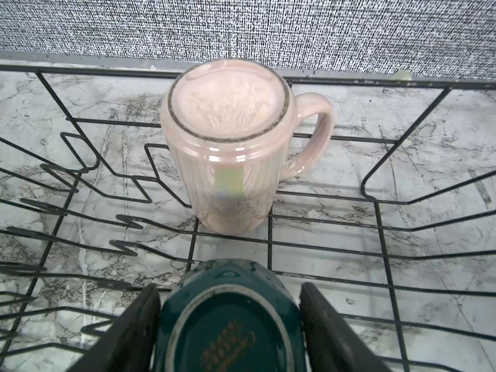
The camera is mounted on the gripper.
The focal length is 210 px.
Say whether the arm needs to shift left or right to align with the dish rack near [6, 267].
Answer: left
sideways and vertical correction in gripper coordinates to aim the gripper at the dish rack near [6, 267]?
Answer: left 238 mm / down 88 mm
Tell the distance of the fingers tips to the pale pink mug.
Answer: 90 mm
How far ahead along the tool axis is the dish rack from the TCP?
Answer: 94 mm
